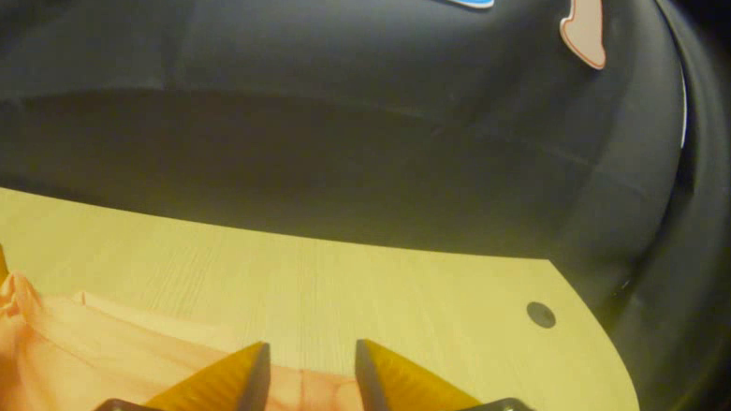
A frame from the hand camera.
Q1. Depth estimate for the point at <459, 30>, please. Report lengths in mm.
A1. I'd say 274 mm.

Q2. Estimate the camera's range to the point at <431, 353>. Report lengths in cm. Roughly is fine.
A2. It's 24 cm away.

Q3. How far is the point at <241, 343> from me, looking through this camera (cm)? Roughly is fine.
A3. 20 cm from the camera.

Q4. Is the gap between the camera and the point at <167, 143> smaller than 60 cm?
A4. yes

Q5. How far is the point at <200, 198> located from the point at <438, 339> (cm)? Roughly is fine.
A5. About 32 cm.

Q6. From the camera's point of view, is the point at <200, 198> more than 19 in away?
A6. no

